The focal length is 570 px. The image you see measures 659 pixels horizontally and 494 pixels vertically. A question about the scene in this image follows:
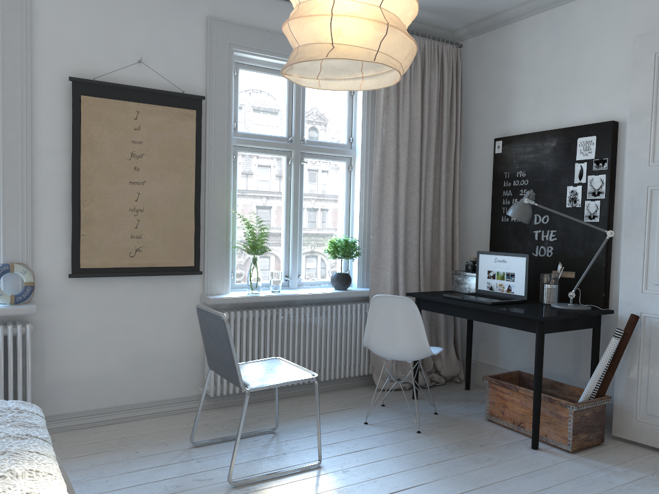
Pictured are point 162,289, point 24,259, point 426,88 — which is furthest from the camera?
point 426,88

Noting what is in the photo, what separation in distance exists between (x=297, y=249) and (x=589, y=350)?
6.83ft

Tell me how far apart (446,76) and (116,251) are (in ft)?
9.02

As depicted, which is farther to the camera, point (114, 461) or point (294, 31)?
point (114, 461)

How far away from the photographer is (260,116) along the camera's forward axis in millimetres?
4004

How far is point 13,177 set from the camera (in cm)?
311

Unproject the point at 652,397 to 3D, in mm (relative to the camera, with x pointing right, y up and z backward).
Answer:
(1819, -788, -3215)

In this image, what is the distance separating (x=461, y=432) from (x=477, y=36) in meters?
3.02

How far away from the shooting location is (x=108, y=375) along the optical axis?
3450 millimetres

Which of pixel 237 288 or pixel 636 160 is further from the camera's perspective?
pixel 237 288

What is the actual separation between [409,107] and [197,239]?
6.00ft

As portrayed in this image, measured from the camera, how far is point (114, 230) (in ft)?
11.1

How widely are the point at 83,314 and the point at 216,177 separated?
1164 millimetres

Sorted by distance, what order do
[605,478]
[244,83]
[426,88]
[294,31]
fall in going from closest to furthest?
[294,31] < [605,478] < [244,83] < [426,88]

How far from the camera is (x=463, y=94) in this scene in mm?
4637

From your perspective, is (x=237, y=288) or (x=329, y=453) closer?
(x=329, y=453)

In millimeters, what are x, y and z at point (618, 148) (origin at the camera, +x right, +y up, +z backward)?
(1786, 675, -3524)

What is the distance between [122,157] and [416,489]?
244cm

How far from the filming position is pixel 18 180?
123 inches

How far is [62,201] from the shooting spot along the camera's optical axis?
326 cm

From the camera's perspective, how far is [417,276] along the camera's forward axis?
170 inches

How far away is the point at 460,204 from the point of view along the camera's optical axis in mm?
4531

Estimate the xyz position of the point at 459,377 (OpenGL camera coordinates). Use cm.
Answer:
(103, -96, -454)
